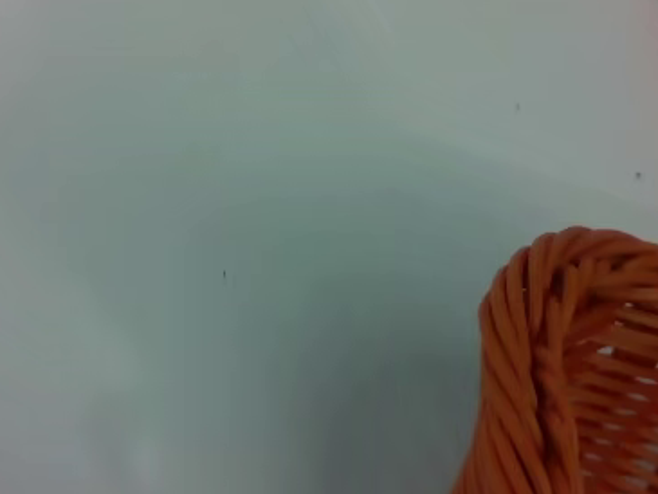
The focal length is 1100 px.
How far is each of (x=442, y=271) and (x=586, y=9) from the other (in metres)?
0.166

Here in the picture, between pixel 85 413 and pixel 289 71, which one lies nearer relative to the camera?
pixel 85 413

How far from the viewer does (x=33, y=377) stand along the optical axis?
27.9 centimetres

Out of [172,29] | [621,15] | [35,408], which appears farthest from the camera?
[621,15]

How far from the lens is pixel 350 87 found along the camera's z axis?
384 millimetres

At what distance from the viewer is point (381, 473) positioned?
0.299m

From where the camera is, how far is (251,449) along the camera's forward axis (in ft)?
0.950

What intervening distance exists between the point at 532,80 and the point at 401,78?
0.186 feet

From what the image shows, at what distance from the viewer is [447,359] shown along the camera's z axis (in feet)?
1.084

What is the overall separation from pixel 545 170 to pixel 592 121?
38 mm

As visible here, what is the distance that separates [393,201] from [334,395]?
0.260ft

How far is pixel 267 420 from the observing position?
29.6 cm

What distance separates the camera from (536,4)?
1.476ft

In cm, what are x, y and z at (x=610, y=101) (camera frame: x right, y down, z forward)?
(10.7, -5.5, 43.0)

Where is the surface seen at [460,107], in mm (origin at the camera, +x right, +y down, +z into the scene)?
(47, -50, 398)

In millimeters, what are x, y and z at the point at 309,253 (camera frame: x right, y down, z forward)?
(-6, 2, 335)

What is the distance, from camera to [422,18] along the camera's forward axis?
0.419 meters

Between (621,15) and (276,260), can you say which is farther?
(621,15)

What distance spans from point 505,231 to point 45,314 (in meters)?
0.158

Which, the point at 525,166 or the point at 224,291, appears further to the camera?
the point at 525,166

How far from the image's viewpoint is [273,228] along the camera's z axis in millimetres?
336

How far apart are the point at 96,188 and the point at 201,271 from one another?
4.0 centimetres

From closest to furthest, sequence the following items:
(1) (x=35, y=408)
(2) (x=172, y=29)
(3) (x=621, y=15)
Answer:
(1) (x=35, y=408), (2) (x=172, y=29), (3) (x=621, y=15)
